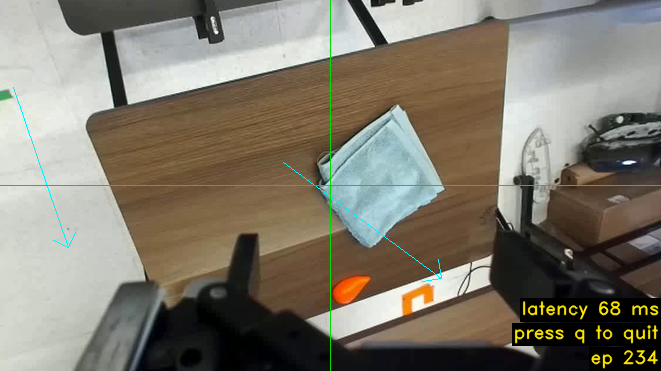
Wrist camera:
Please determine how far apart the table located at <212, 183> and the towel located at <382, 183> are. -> Just about 27.0 cm.
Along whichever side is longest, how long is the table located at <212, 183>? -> Somewhere around 62.0 cm.
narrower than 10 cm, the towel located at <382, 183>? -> No
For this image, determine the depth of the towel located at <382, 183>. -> The camera is 70.4 cm from the towel located at <382, 183>.
